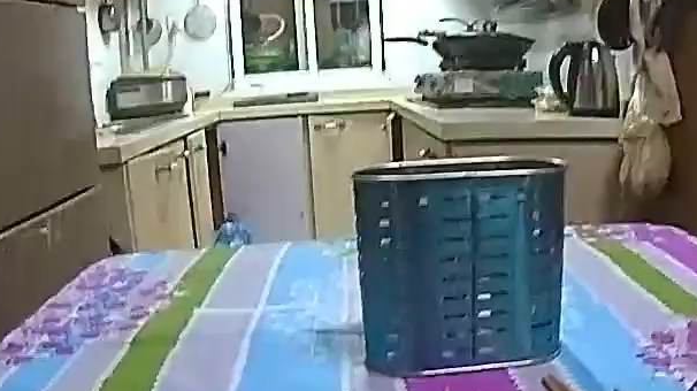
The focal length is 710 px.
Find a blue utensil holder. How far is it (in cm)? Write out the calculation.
Pixel: (457, 239)
Edge pixels: (359, 271), (561, 260)
Apparent size = √((561 - 359)² + (271 - 260)²) = 202 px
True size ≈ 13.0 cm
Distance = focal length × true size / apparent size = 710 × 13.0 / 202 = 45.7 cm
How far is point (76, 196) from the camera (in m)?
1.221
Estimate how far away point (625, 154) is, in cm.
157.5
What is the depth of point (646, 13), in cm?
140.1
